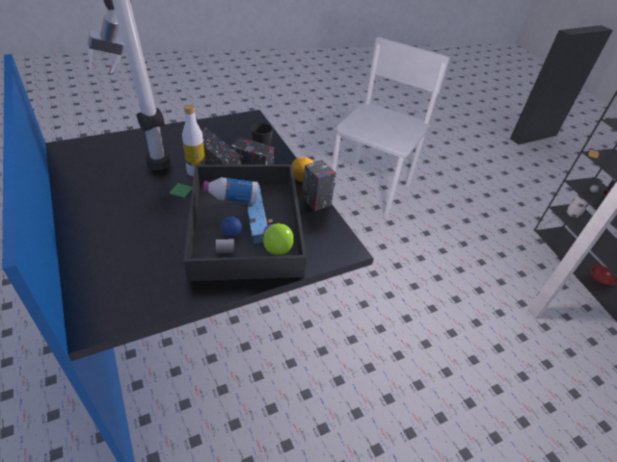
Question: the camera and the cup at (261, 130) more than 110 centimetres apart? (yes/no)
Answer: Yes

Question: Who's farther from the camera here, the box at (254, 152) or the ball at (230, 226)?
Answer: The box

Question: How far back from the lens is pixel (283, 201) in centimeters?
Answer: 137 centimetres

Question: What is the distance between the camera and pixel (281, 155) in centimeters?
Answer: 156 centimetres

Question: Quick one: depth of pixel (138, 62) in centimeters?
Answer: 123 centimetres

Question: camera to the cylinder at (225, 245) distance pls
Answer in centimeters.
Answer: 117 centimetres

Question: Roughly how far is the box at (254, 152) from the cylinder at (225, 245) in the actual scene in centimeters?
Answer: 40 centimetres

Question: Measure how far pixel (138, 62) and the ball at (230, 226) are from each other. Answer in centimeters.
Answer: 53 centimetres

